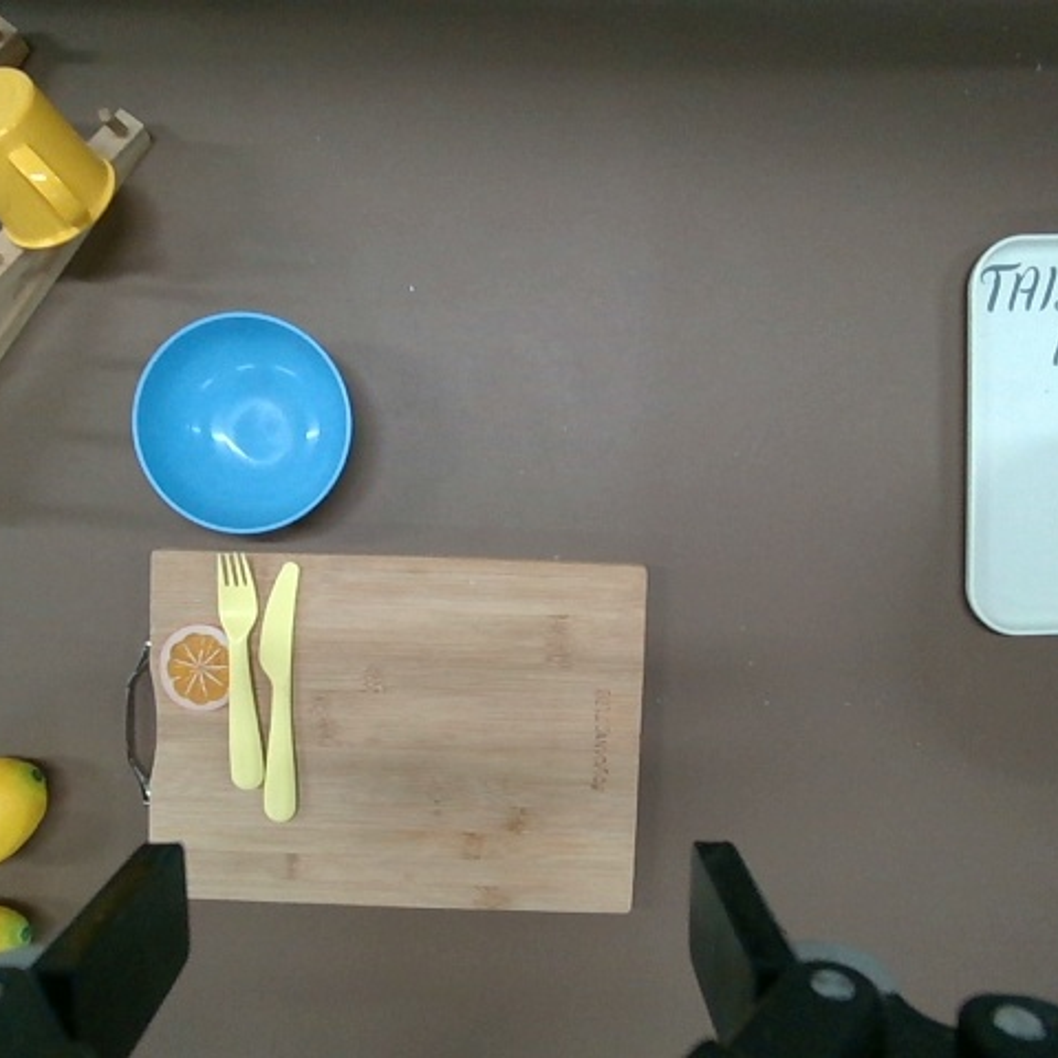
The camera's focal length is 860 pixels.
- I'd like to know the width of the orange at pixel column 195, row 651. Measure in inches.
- 1.8 in
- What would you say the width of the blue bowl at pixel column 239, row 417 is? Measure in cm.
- 13.4 cm
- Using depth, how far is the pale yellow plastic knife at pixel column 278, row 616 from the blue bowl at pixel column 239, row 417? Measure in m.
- 0.134 m
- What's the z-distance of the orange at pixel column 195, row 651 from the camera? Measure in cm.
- 56.9 cm
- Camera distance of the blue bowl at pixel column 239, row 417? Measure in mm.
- 563 mm
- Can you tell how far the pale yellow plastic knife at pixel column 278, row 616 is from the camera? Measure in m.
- 0.567 m
